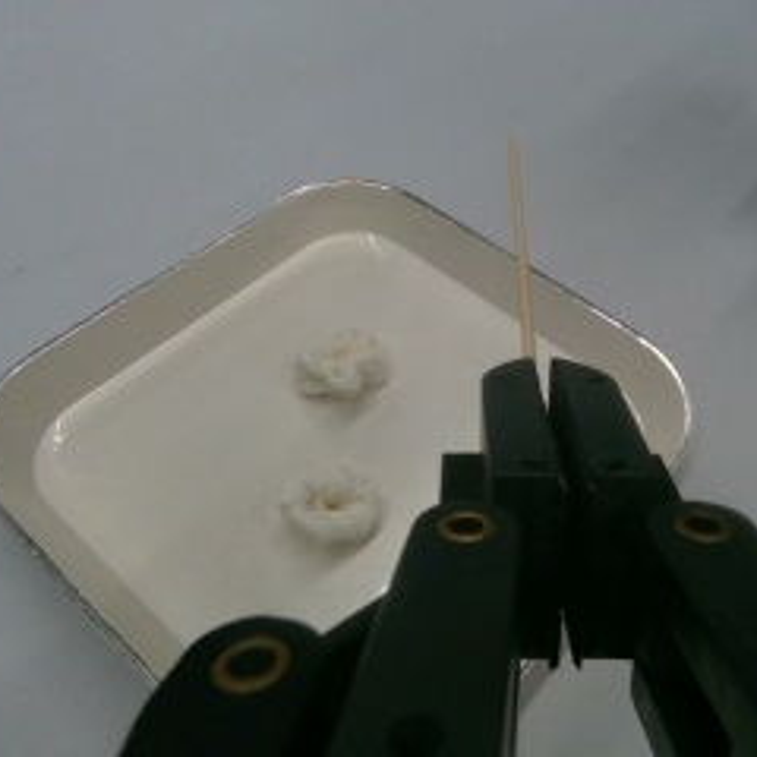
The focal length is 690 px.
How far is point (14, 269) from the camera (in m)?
0.23
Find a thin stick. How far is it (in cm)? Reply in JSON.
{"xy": [512, 149], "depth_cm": 28.3}
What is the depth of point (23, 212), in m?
0.24
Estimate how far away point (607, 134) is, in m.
0.30
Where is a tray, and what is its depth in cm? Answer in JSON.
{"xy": [146, 433], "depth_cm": 19.1}
